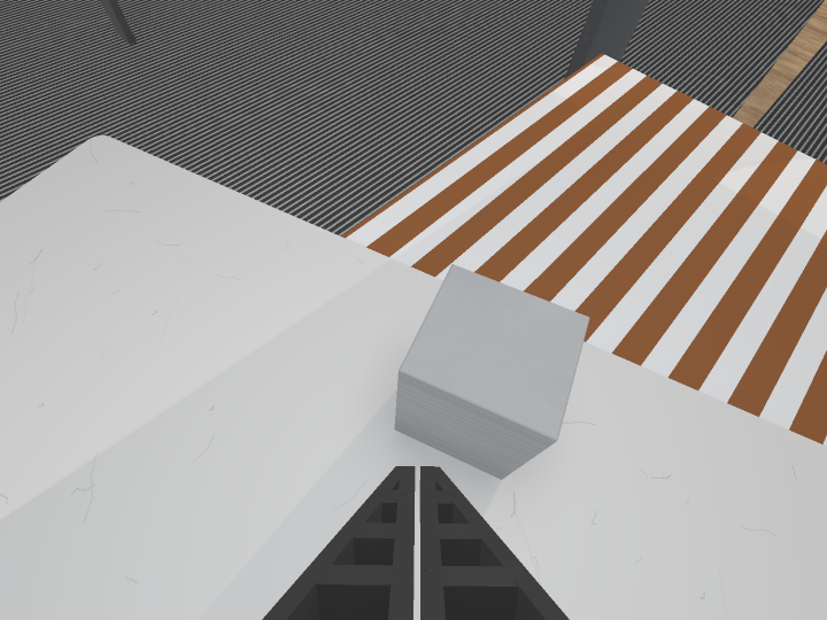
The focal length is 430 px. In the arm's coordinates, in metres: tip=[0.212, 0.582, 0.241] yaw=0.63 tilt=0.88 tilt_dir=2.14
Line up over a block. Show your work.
Block: pixel (489, 373)
Going straight down, the gripper lands at: (397, 527)
Gap right in the image ≈ 0.034 m
Gap up in the image ≈ 0.050 m
Image right, in the arm's axes = (cos(yaw), sin(yaw)) = (cos(0.63), sin(0.63)) = (0.808, 0.589)
Image up, in the arm's axes = (-sin(yaw), cos(yaw)) = (-0.589, 0.808)
Move = gap right * image right + gap up * image up = 0.034 * (0.808, 0.589) + 0.050 * (-0.589, 0.808) = (-0.002, 0.060) m
Target = tip + move = (0.212, 0.582) + (-0.002, 0.060) = (0.210, 0.642) m
Distance to move = sqrt((-0.002)^2 + 0.060^2) = 0.060 m
Lined up before the move (within 0.02 m)? 0.060 >= 0.02, so no
